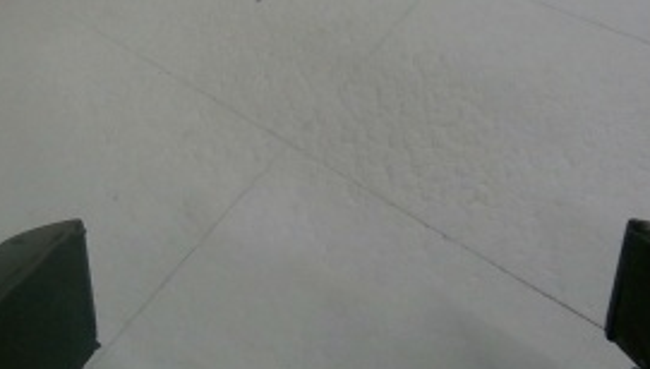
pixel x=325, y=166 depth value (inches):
6.3
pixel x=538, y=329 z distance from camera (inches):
5.2
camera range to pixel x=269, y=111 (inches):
6.7
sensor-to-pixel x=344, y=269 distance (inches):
5.6
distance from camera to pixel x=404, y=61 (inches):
7.0
